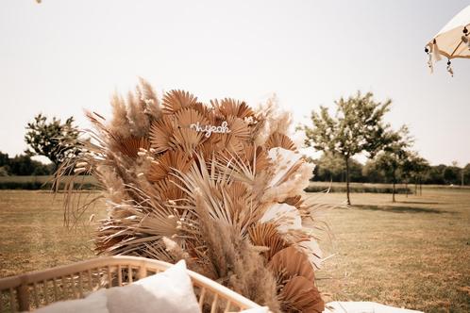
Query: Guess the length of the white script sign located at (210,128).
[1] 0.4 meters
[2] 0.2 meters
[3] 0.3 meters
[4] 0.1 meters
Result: 3
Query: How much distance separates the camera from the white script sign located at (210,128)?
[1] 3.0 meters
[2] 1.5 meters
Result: 1
